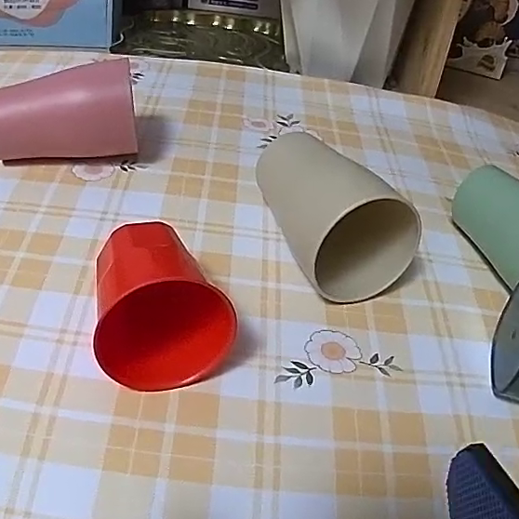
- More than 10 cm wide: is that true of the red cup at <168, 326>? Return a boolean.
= False
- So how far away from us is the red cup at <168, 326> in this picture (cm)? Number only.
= 29.0
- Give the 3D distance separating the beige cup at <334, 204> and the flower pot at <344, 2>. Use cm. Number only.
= 33.1
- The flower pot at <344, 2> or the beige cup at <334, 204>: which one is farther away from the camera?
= flower pot
